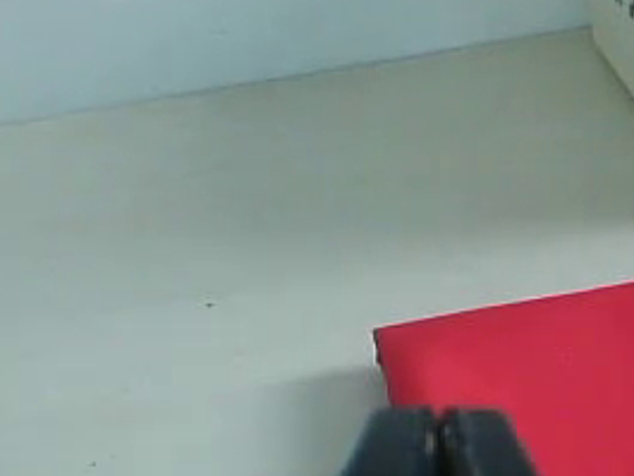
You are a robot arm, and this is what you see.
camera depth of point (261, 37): 67.9 cm
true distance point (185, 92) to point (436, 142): 17.3 cm
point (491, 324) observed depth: 44.8 cm
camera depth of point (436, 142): 59.4 cm
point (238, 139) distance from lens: 63.2 cm
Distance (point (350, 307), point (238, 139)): 17.7 cm
